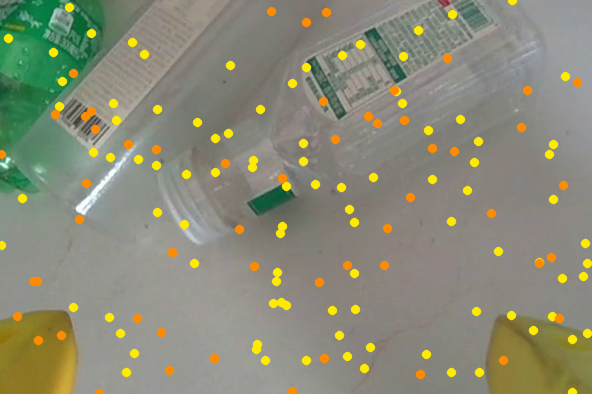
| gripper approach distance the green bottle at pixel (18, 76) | 19cm. |
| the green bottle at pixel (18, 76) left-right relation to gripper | Left. |
